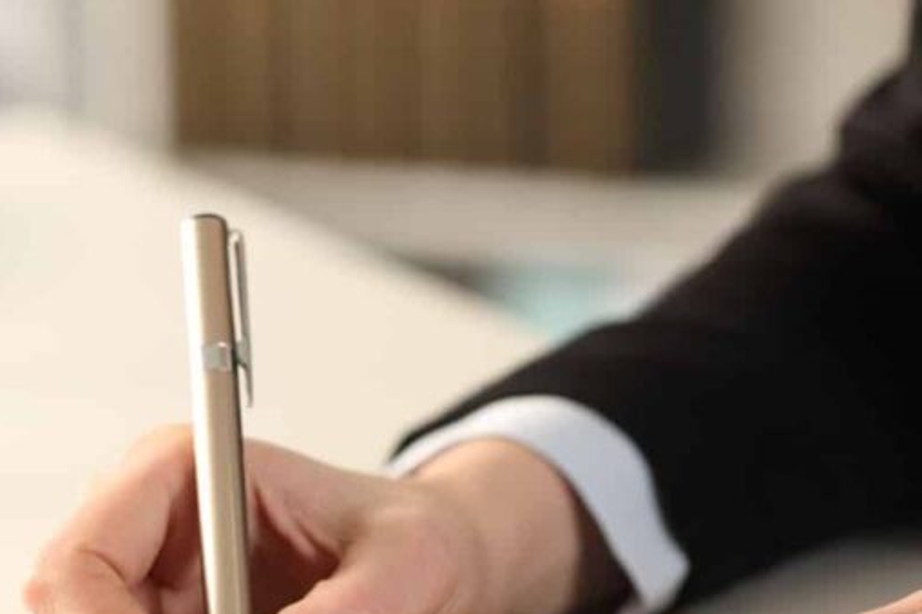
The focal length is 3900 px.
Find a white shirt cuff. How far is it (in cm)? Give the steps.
Pixel: (596, 491)
Endpoints: (491, 402), (674, 596)
Size in pixels = √((674 − 491)² + (596 − 402)²) = 267 px
True size ≈ 6.6 cm
Distance = focal length × true size / size in pixels = 3900 × 6.6 / 267 = 96.4 cm
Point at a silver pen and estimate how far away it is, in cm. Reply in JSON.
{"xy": [221, 477], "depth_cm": 82.8}
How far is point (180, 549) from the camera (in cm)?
90.6
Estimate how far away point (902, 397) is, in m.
1.051
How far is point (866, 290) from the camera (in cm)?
106.5
